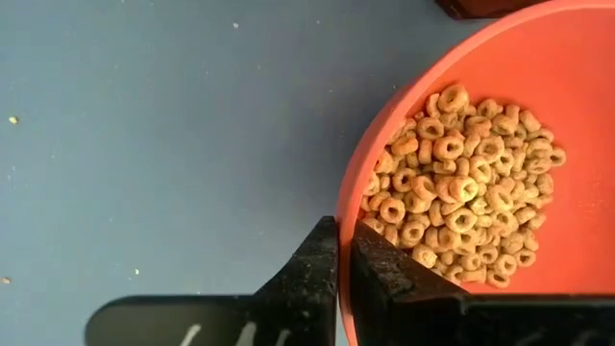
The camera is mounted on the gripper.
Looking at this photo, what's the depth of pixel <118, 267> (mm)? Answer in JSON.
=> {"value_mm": 138}
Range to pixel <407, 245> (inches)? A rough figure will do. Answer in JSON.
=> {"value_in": 5}
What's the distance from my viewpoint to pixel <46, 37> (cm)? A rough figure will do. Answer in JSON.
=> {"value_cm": 11}
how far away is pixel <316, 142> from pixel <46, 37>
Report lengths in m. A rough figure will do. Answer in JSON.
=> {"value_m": 0.11}
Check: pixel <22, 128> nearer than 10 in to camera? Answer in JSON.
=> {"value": true}
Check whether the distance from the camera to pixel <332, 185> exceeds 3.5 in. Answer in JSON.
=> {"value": true}
